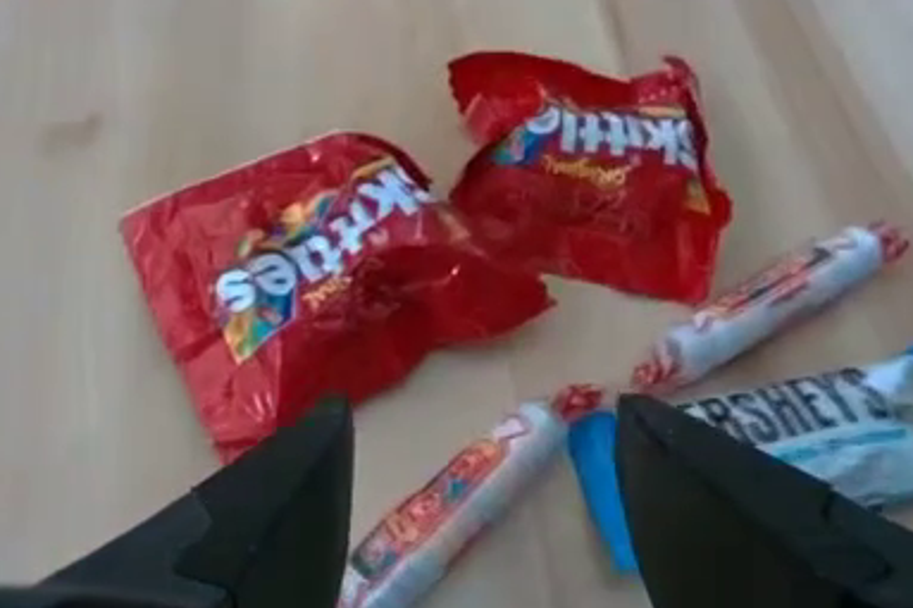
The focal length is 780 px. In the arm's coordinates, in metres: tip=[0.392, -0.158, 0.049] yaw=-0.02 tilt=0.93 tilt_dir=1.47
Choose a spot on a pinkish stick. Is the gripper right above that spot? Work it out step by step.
Pinkish stick: pixel (446, 511)
Going straight down, the gripper lands at: (446, 514)
Offset right in the image ≈ 0.000 m
Offset up in the image ≈ 0.001 m
Image right, in the arm's axes = (cos(yaw), sin(yaw)) = (cos(-0.02), sin(-0.02)) = (1.000, -0.020)
Image up, in the arm's axes = (-sin(yaw), cos(yaw)) = (0.020, 1.000)
Move = offset right × image right + offset up × image up = 0.000 × (1.000, -0.020) + 0.001 × (0.020, 1.000) = (0.000, 0.001) m
New position = tip + move = (0.392, -0.158) + (0.000, 0.001) = (0.392, -0.157) m
Length of the move = √(0.000² + 0.001²) = 0.001 m
Lined up (within 0.02 m)? 0.001 < 0.02, so yes
